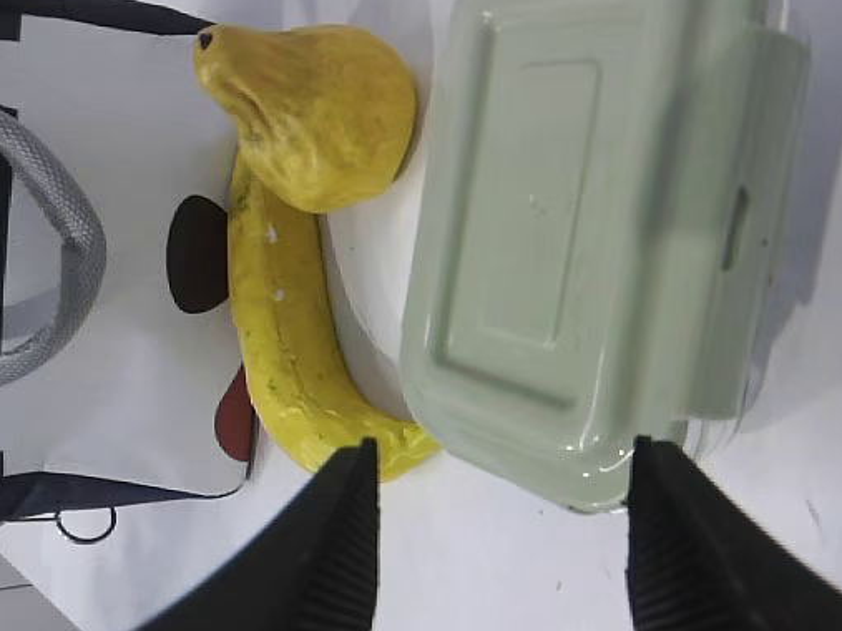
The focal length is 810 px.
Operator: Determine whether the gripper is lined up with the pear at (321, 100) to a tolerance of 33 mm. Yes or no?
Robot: no
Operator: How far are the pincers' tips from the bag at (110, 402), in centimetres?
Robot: 29 cm
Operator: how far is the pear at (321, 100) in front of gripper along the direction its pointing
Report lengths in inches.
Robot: 8 in
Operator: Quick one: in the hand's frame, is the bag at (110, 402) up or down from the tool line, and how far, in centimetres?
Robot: 11 cm down
